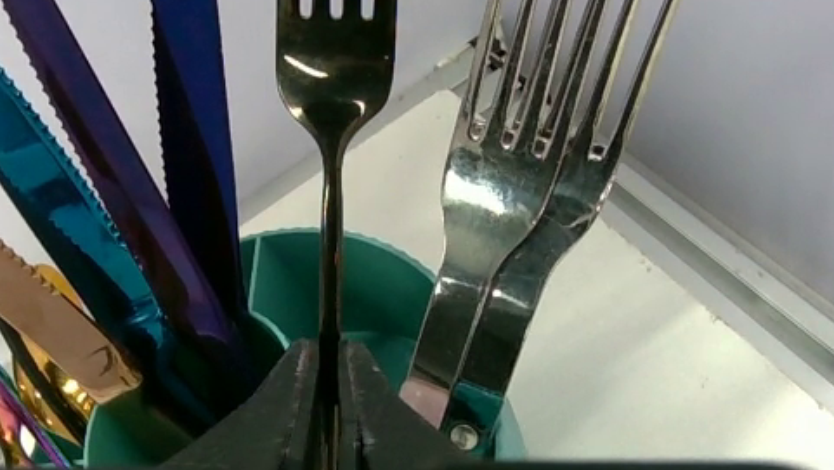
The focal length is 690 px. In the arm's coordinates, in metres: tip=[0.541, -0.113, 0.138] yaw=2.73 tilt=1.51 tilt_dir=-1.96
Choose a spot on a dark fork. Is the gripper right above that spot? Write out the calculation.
Dark fork: pixel (333, 58)
Going straight down, the gripper lands at: (327, 358)
Offset right in the image ≈ 0.018 m
Offset up in the image ≈ 0.045 m
Image right, in the arm's axes = (cos(yaw), sin(yaw)) = (cos(2.73), sin(2.73)) = (-0.916, 0.400)
Image up, in the arm's axes = (-sin(yaw), cos(yaw)) = (-0.400, -0.916)
Move = offset right × image right + offset up × image up = 0.018 × (-0.916, 0.400) + 0.045 × (-0.400, -0.916) = (-0.034, -0.034) m
New position = tip + move = (0.541, -0.113) + (-0.034, -0.034) = (0.507, -0.147) m
Length of the move = √((-0.034)² + (-0.034)²) = 0.048 m
Lined up (within 0.02 m)? 0.048 ≥ 0.02, so no
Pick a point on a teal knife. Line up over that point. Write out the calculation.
Teal knife: pixel (6, 144)
Going straight down, the gripper lands at: (327, 358)
Offset right in the image ≈ -0.060 m
Offset up in the image ≈ 0.042 m
Image right, in the arm's axes = (cos(yaw), sin(yaw)) = (cos(2.73), sin(2.73)) = (-0.916, 0.400)
Image up, in the arm's axes = (-sin(yaw), cos(yaw)) = (-0.400, -0.916)
Move = offset right × image right + offset up × image up = -0.060 × (-0.916, 0.400) + 0.042 × (-0.400, -0.916) = (0.038, -0.062) m
New position = tip + move = (0.541, -0.113) + (0.038, -0.062) = (0.579, -0.175) m
Length of the move = √(0.038² + (-0.062)²) = 0.073 m
Lined up to begin with (within 0.02 m)? 0.073 ≥ 0.02, so no
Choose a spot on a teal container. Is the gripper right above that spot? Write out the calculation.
Teal container: pixel (390, 283)
Going straight down, the gripper lands at: (327, 358)
Offset right in the image ≈ 0.001 m
Offset up in the image ≈ 0.053 m
Image right, in the arm's axes = (cos(yaw), sin(yaw)) = (cos(2.73), sin(2.73)) = (-0.916, 0.400)
Image up, in the arm's axes = (-sin(yaw), cos(yaw)) = (-0.400, -0.916)
Move = offset right × image right + offset up × image up = 0.001 × (-0.916, 0.400) + 0.053 × (-0.400, -0.916) = (-0.022, -0.048) m
New position = tip + move = (0.541, -0.113) + (-0.022, -0.048) = (0.519, -0.161) m
Length of the move = √((-0.022)² + (-0.048)²) = 0.053 m
Lined up (within 0.02 m)? 0.053 ≥ 0.02, so no
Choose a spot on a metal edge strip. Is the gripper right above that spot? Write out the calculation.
Metal edge strip: pixel (749, 283)
Going straight down, the gripper lands at: (327, 358)
Offset right in the image ≈ 0.123 m
Offset up in the image ≈ 0.085 m
Image right, in the arm's axes = (cos(yaw), sin(yaw)) = (cos(2.73), sin(2.73)) = (-0.916, 0.400)
Image up, in the arm's axes = (-sin(yaw), cos(yaw)) = (-0.400, -0.916)
Move = offset right × image right + offset up × image up = 0.123 × (-0.916, 0.400) + 0.085 × (-0.400, -0.916) = (-0.147, -0.029) m
New position = tip + move = (0.541, -0.113) + (-0.147, -0.029) = (0.394, -0.142) m
Length of the move = √((-0.147)² + (-0.029)²) = 0.150 m
Lined up (within 0.02 m)? 0.150 ≥ 0.02, so no
